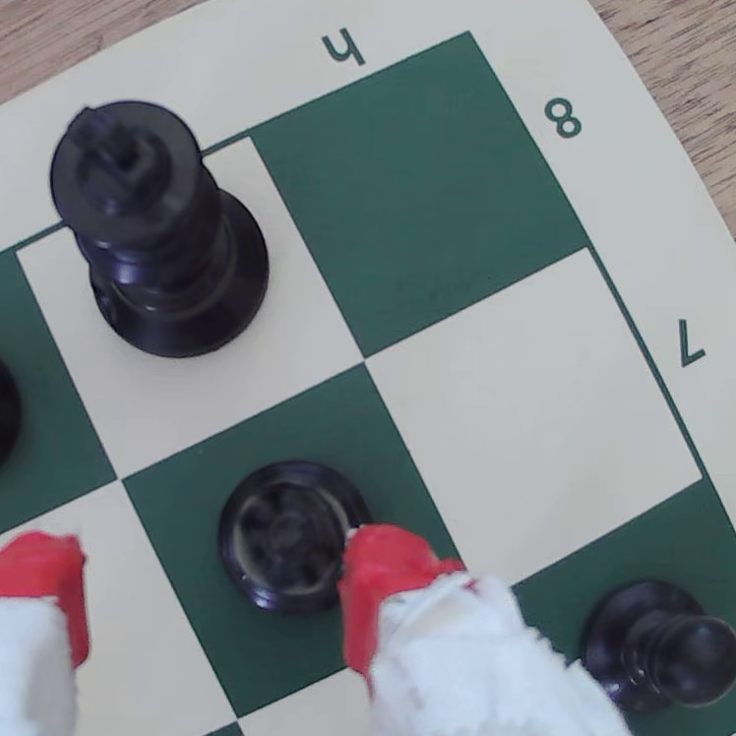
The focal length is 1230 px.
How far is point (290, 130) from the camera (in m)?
0.17
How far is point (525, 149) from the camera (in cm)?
17.2
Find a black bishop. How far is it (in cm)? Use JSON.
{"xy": [291, 536], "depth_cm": 14.7}
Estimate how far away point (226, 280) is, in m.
0.16
